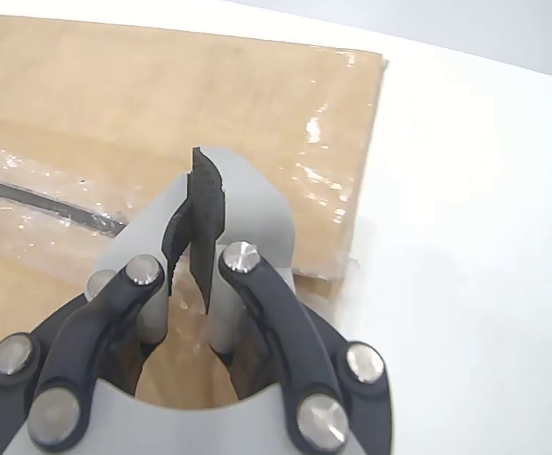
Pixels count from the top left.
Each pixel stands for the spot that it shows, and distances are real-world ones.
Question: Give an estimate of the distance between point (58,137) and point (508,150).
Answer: 36.5 cm.

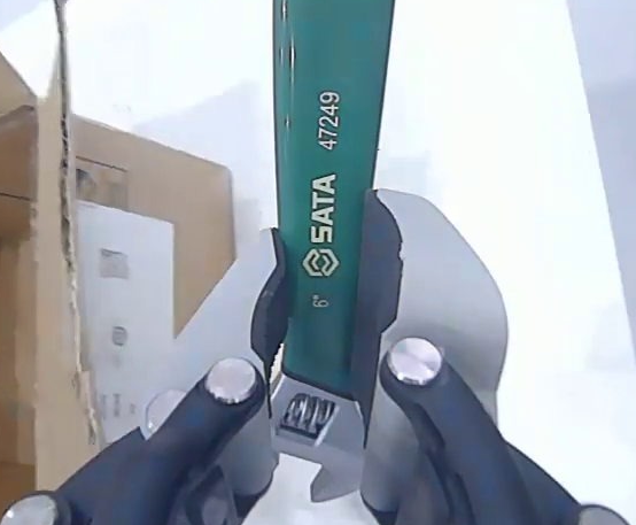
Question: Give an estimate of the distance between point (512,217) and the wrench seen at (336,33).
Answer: 23.8 cm.

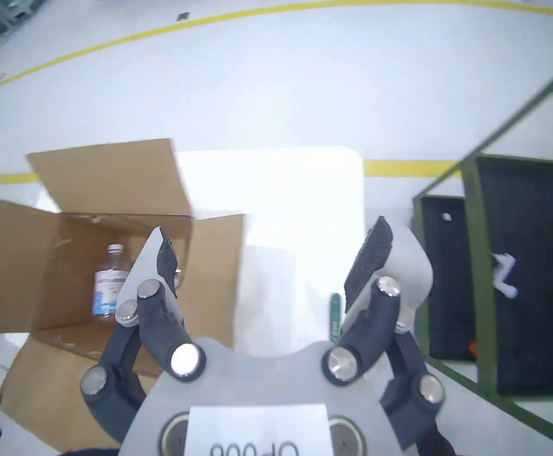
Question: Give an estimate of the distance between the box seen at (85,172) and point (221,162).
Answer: 28.6 cm.

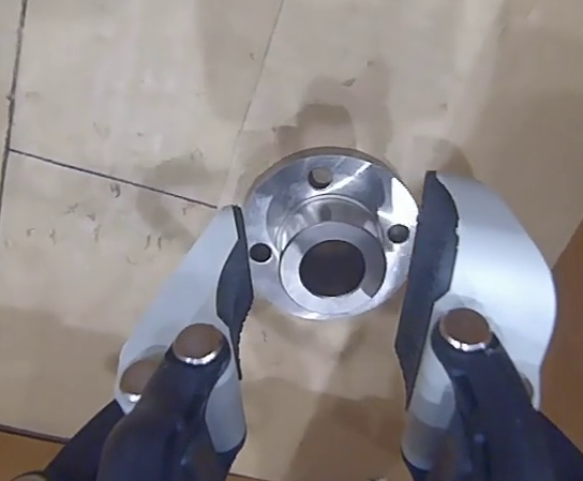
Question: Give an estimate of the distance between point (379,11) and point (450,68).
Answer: 2.5 cm.

